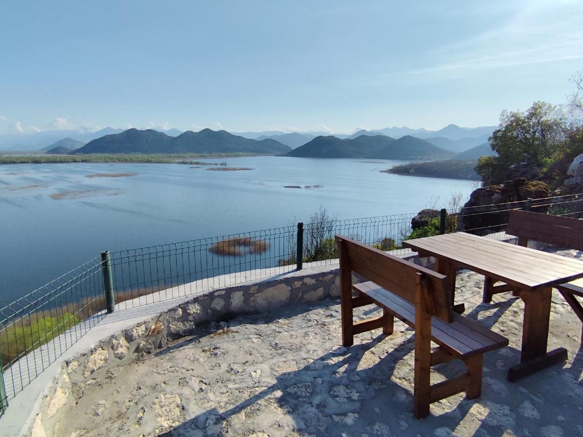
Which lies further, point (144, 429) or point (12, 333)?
point (12, 333)

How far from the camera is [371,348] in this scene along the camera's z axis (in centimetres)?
319

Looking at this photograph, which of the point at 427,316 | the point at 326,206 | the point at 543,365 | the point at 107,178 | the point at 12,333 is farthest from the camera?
the point at 107,178

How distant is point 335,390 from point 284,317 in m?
1.46

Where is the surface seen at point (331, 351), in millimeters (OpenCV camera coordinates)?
(338, 1115, 3192)

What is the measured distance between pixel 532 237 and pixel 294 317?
2.80m

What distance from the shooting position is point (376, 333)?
3457 mm

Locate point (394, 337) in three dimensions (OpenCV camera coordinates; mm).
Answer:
(910, 1055, 3373)

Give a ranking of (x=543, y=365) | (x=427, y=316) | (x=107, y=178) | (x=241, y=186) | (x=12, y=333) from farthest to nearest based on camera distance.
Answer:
(x=107, y=178) → (x=241, y=186) → (x=12, y=333) → (x=543, y=365) → (x=427, y=316)

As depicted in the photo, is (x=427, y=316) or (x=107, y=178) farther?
(x=107, y=178)

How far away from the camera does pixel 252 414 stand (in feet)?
7.93

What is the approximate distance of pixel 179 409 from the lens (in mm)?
2510

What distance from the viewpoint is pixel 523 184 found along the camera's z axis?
1144 cm

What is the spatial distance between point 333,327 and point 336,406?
122cm

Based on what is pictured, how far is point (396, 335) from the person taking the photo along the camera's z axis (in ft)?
11.2

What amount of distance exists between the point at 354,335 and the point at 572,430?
1627 millimetres

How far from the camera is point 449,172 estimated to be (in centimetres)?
5535

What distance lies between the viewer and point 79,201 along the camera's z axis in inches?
1193

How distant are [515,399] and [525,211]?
2.55m

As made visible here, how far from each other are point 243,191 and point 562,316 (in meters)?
34.2

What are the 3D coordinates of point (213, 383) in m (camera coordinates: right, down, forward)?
(-0.57, 1.21, 2.80)

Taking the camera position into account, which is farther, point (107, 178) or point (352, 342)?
point (107, 178)

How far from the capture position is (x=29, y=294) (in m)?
2.60
